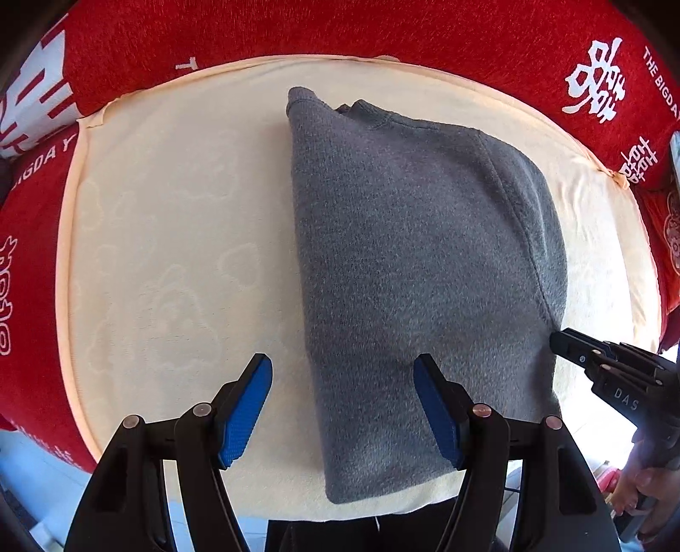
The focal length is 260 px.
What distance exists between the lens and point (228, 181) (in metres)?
0.188

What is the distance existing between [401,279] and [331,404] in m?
0.076

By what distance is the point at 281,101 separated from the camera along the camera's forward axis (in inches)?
8.20

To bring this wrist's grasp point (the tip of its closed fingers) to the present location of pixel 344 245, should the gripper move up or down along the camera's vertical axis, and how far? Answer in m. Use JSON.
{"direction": "up", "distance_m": 0.057}

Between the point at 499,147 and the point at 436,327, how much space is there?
16.0 cm

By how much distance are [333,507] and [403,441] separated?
0.389 feet

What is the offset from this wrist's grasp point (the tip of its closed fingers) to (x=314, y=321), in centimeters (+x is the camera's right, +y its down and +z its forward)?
(-1.3, -1.8, 0.3)

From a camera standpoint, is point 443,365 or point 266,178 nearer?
point 443,365

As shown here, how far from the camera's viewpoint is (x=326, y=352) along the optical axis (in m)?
0.131

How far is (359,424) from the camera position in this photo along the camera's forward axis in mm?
125

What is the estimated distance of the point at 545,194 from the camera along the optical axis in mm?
170

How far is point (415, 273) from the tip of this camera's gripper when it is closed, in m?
0.059

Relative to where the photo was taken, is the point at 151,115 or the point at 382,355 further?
the point at 151,115

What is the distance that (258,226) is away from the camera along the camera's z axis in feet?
0.598

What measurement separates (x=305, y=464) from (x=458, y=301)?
157 millimetres

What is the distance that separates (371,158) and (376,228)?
51 mm

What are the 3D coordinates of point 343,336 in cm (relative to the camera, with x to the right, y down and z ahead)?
(0.1, 2.4, 13.0)

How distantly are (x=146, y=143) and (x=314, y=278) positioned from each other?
9.89 inches

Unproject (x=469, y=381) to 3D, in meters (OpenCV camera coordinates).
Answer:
(0.075, 0.054, 0.132)

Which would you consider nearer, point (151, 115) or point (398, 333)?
point (398, 333)

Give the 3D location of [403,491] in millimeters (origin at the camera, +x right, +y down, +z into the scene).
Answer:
(56, 181, 177)

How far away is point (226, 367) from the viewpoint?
0.544ft

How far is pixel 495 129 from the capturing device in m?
0.237

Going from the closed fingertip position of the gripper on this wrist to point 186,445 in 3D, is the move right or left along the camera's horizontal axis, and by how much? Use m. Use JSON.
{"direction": "left", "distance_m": 0.043}

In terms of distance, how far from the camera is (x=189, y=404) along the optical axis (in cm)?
15.9
